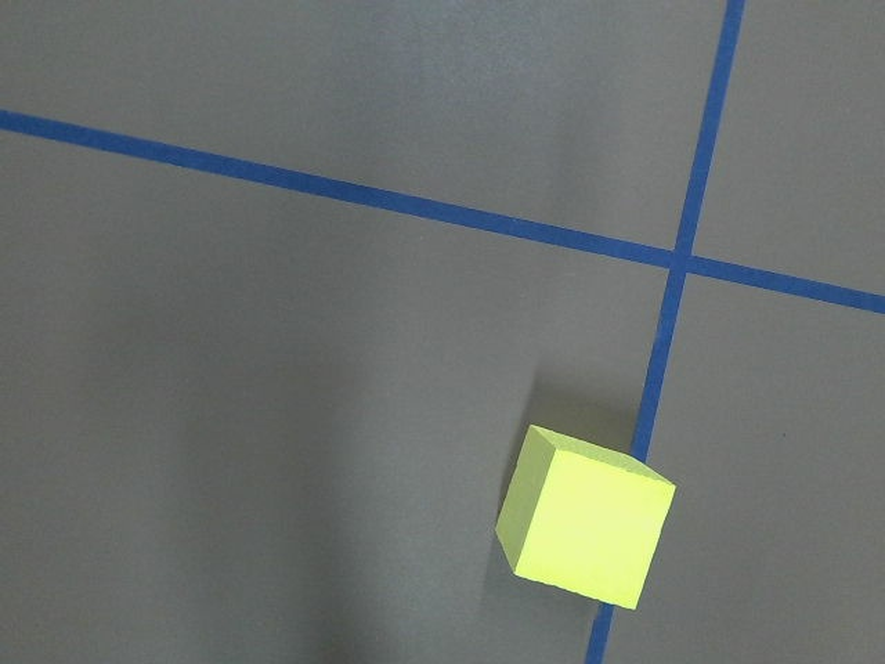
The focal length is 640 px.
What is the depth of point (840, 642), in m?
0.371
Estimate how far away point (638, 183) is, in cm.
35.1
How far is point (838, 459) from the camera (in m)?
0.366
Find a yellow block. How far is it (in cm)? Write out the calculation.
Position in the image: (585, 508)
Opposite edges: (508, 493), (656, 543)
Size in pixels = √((656 − 508)² + (543 − 493)²) = 156 px
True size ≈ 7.6 cm
Distance = focal length × true size ÷ size in pixels = 640 × 7.6 ÷ 156 = 31.2 cm
